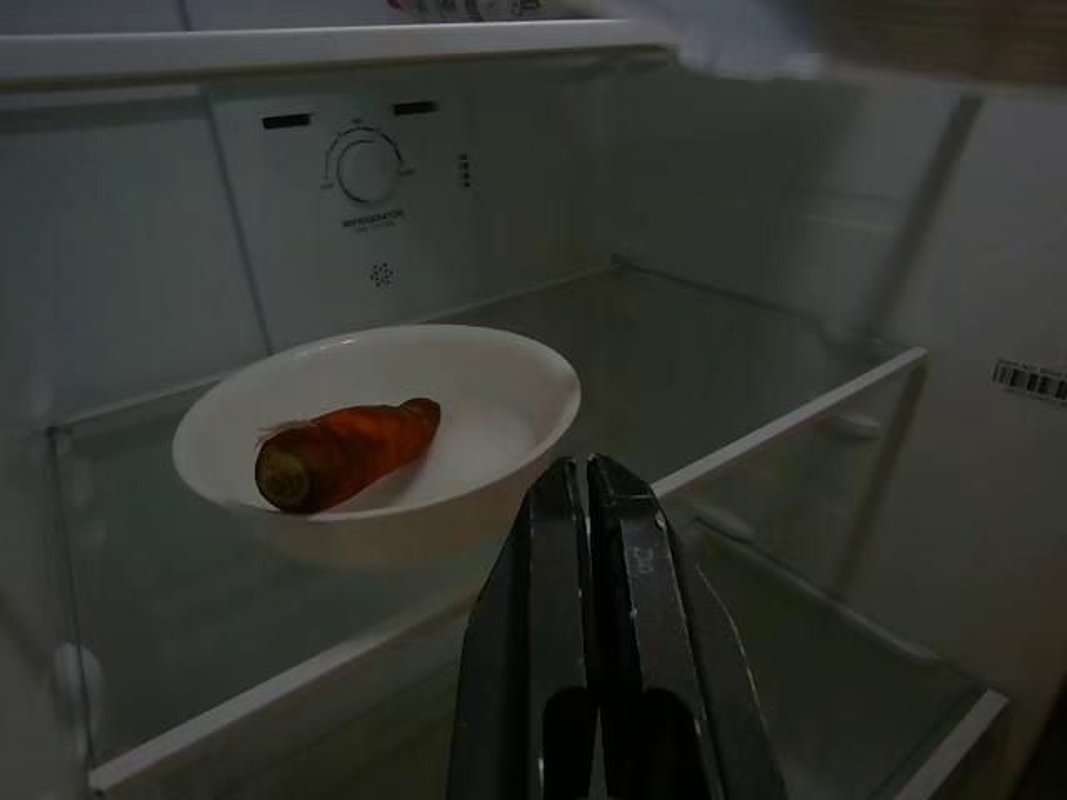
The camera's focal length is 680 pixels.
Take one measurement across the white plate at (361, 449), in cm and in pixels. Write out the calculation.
Actual size ≈ 13.7 cm
Endpoints: (178, 468), (568, 429)
Size in the image = sqrt((568 - 178)^2 + (468 - 429)^2) = 392 px
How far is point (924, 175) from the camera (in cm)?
38.0
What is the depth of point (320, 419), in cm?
23.1
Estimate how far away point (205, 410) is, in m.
0.28
